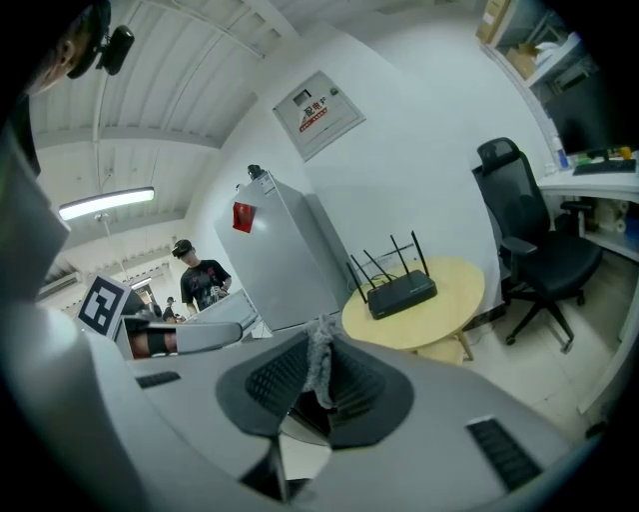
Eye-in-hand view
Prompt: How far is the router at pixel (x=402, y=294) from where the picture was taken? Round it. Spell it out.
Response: fifty centimetres

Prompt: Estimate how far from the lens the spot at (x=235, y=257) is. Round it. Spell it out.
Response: eighty-eight centimetres

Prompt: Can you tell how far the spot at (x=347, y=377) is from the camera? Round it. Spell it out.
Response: eight centimetres

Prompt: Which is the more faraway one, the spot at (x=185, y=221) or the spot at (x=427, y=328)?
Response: the spot at (x=185, y=221)

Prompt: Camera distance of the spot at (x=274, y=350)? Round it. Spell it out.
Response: seven centimetres

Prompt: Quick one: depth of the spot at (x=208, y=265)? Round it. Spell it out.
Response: one hundred thirty-five centimetres

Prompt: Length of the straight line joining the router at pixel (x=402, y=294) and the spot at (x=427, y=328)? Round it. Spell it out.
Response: seventeen centimetres

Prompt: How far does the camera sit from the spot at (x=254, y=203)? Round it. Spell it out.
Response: seventy-seven centimetres

